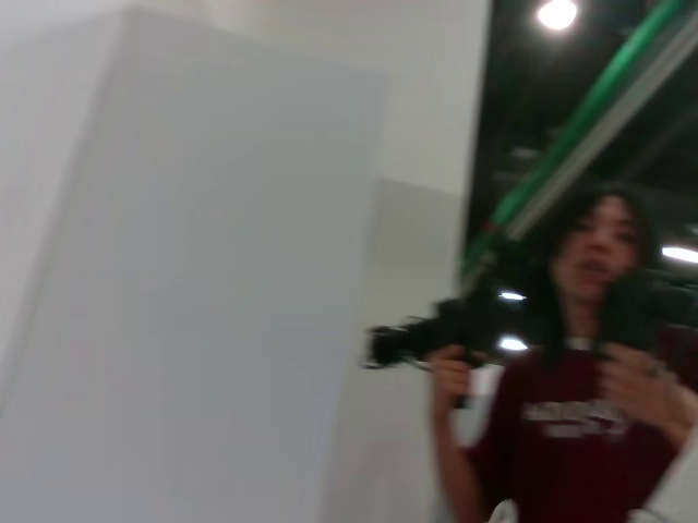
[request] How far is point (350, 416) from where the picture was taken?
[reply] 1.89 meters
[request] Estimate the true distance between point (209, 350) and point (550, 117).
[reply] 5.08 meters
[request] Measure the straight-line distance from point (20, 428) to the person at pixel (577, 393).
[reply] 0.83 meters
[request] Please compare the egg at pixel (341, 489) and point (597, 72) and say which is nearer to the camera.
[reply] not found
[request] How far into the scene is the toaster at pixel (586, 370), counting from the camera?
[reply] not in the image
